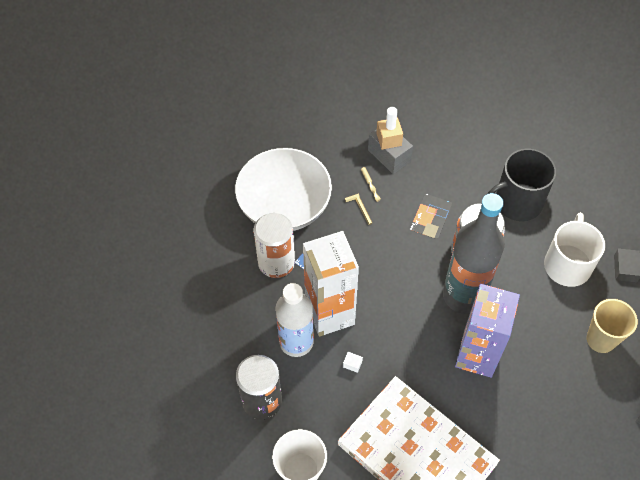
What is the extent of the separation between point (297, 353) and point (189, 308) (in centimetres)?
21.2

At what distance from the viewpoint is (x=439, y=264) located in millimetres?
1560

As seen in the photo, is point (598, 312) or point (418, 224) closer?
point (598, 312)

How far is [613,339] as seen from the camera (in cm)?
140.1

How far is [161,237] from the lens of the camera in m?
1.591

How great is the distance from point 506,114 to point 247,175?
537 mm

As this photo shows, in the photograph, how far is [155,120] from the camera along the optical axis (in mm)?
1728

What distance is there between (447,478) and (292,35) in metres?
0.979

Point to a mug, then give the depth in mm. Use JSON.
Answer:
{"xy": [525, 175], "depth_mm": 1626}

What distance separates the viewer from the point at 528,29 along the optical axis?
184.4 cm

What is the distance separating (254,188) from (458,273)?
436 millimetres

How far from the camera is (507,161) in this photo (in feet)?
5.073

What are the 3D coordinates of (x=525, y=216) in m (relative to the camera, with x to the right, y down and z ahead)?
(0.377, -0.043, 1.589)

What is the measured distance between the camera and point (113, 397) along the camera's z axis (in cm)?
143.7

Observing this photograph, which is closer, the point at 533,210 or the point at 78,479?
the point at 78,479

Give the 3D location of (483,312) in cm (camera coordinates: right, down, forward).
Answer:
(24.9, 11.1, 132.1)

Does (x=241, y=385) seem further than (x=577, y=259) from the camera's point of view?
No

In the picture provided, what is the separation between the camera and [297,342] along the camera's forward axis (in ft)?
4.656

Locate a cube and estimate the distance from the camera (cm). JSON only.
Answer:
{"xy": [389, 135], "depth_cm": 159.1}
